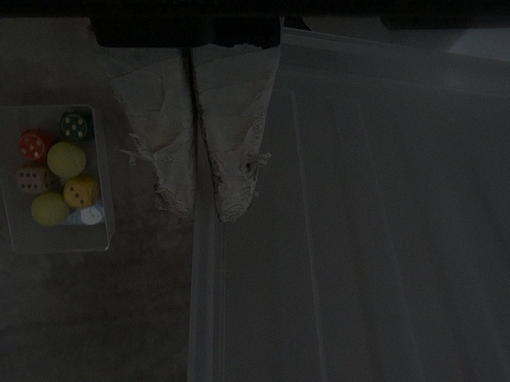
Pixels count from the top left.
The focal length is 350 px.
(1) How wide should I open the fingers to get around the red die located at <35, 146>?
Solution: I'd estimate 5.2 centimetres.
